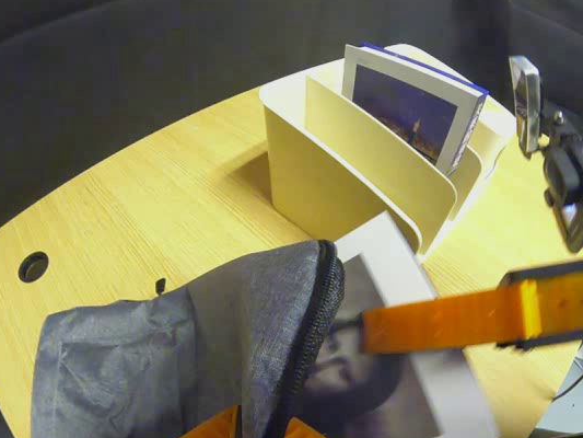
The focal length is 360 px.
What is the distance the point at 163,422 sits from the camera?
0.256 meters

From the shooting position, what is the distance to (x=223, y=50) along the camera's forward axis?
54.7cm

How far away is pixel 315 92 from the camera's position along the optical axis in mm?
396

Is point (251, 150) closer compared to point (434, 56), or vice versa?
point (251, 150)

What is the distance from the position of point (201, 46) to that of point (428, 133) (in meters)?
0.393

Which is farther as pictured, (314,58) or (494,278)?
(314,58)

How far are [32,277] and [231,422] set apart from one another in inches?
17.70

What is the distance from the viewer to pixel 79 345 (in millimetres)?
303

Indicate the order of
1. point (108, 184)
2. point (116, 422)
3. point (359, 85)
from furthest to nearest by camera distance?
point (108, 184)
point (359, 85)
point (116, 422)

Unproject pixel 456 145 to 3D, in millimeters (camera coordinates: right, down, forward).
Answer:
(178, -96, 342)

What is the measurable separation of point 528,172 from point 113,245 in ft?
2.507

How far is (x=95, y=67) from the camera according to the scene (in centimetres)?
40.0

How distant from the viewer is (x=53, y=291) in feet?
1.245

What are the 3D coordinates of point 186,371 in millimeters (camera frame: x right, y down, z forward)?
(-98, 164, 292)

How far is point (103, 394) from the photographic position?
270mm

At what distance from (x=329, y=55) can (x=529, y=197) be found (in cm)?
54.3

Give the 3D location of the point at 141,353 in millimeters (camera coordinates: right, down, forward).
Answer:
(-151, 152, 305)

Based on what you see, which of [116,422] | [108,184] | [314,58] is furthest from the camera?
[314,58]

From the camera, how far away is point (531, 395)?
0.309 m

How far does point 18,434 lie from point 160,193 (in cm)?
43.3

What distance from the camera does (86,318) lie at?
32.5 cm

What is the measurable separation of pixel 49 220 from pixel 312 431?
1.762 feet
